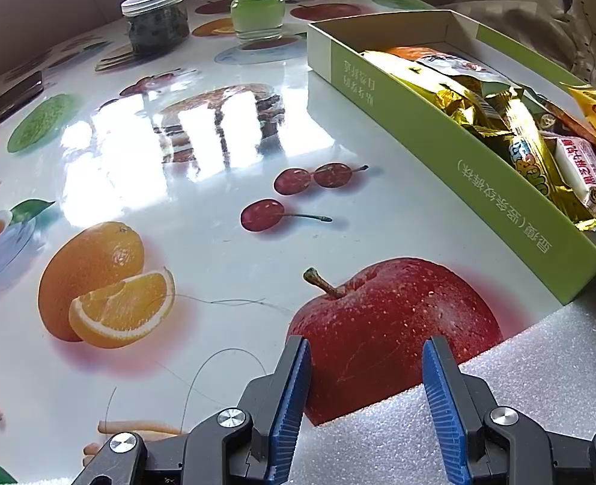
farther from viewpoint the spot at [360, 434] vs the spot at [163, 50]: the spot at [163, 50]
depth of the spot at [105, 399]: 0.12 m
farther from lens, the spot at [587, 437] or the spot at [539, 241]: the spot at [539, 241]
